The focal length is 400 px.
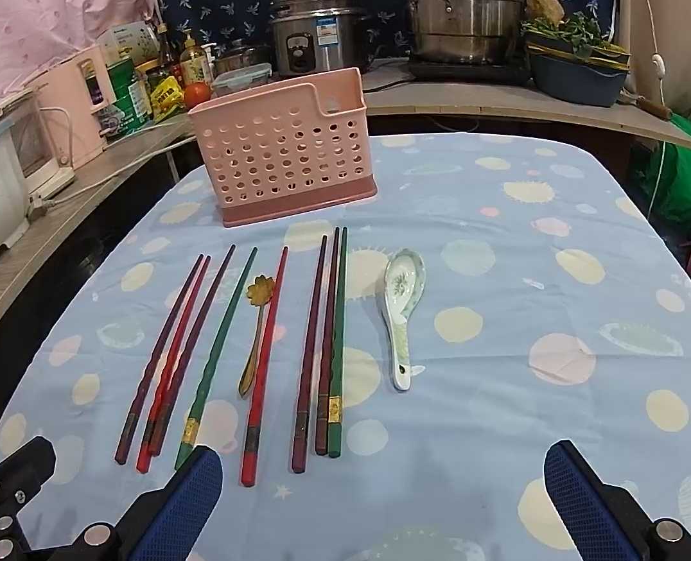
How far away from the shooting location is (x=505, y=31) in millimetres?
730

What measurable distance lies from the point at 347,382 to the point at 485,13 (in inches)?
32.99

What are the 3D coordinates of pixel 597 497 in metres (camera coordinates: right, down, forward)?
(0.057, 0.048, 0.067)

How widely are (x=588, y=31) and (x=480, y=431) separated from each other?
2.638 ft

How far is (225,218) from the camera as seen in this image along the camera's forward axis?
0.462m

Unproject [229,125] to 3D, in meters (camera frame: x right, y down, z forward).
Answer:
(-0.124, -0.166, 0.388)

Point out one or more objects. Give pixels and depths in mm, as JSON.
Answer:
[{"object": "chopsticks", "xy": [265, 350], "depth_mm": 289}, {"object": "ceramic spoon", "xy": [402, 318], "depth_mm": 290}, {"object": "basket", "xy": [284, 148], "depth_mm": 414}]

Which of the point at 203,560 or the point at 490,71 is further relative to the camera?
the point at 490,71

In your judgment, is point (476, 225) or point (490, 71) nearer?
point (476, 225)

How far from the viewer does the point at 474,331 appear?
27.3 centimetres

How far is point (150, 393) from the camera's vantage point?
0.914ft

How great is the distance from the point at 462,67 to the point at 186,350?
0.809m

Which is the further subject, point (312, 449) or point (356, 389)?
point (356, 389)

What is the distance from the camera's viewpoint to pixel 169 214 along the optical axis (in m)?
0.530

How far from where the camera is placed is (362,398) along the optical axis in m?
0.246

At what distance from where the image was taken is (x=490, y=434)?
208 millimetres

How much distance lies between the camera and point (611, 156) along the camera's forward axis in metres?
0.718

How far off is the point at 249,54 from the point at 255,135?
861mm
